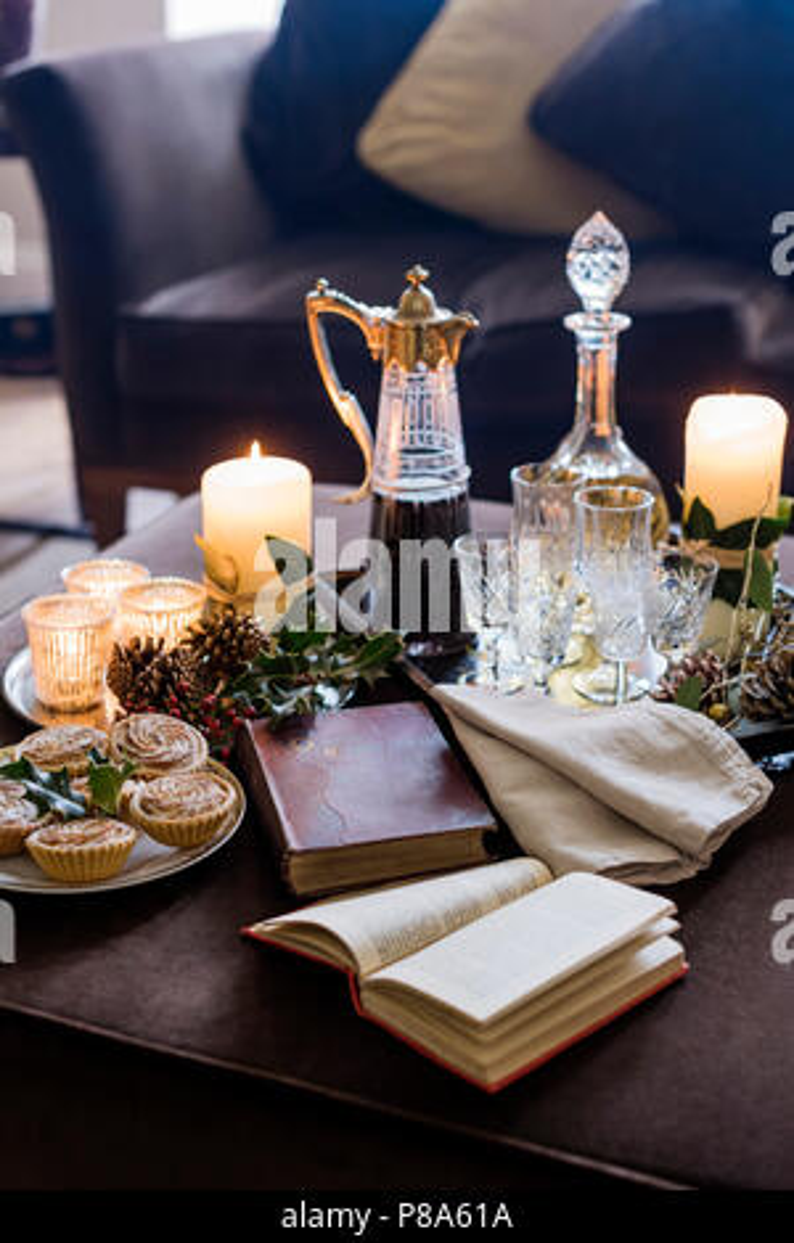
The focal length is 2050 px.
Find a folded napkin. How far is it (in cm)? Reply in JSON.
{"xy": [607, 781], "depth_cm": 127.4}
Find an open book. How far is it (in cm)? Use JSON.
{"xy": [490, 961], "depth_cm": 113.7}
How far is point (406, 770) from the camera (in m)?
1.298
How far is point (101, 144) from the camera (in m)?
2.497
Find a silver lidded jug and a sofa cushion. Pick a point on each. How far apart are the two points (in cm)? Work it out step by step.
Silver lidded jug: pixel (408, 453), depth ≈ 149.9 cm
Sofa cushion: pixel (504, 363), depth ≈ 235.1 cm
Offset across the image ≈ 20.7 cm
Depth offset = 235.1 − 149.9 = 85.2 cm
Straight-line distance = √(offset across the image² + depth offset²) = √(20.7² + 85.2²) = 87.7 cm
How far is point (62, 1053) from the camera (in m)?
1.174
